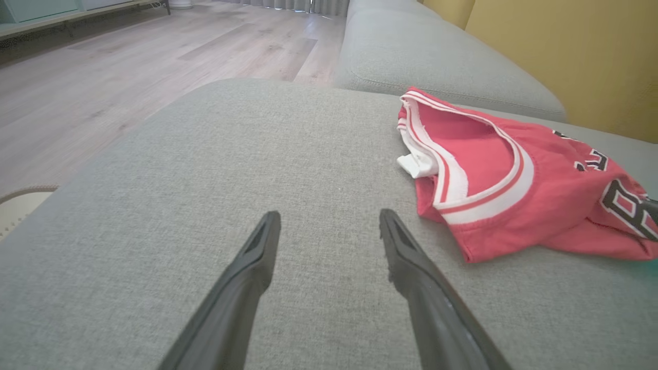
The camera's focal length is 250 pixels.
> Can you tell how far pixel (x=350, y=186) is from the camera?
21.5 centimeters.
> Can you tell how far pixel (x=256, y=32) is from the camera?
214.2 centimeters.
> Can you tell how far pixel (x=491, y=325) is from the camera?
14.6 centimeters.
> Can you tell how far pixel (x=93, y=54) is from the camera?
143.8 centimeters.
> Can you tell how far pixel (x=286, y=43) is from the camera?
195.3 centimeters.
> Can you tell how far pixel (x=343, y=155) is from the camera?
24.5 centimeters.
